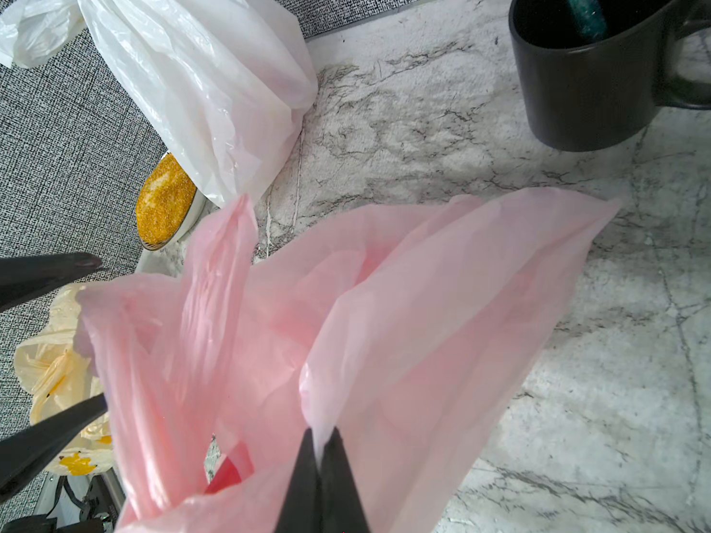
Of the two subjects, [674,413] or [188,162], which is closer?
[674,413]

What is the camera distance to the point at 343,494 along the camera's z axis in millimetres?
68

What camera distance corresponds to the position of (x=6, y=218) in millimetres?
521

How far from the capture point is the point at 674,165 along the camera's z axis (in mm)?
234

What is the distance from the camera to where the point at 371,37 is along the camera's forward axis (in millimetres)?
430

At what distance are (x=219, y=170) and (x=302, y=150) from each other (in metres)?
0.119

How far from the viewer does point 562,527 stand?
0.700 ft

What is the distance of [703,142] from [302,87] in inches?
14.95

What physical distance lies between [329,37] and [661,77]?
1.340 feet

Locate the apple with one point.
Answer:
(229, 472)

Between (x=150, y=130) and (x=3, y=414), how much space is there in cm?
61.6

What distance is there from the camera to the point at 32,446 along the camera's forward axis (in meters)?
0.113

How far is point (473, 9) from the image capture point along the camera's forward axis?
1.160 feet

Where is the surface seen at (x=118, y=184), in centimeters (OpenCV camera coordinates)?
(-51.9, -16.8, 65.1)

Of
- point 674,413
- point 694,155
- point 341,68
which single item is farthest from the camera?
point 341,68

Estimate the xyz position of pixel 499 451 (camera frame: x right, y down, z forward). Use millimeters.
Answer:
(100, 121, 240)

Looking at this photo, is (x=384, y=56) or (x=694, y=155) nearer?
(x=694, y=155)

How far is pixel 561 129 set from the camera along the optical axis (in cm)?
24.6
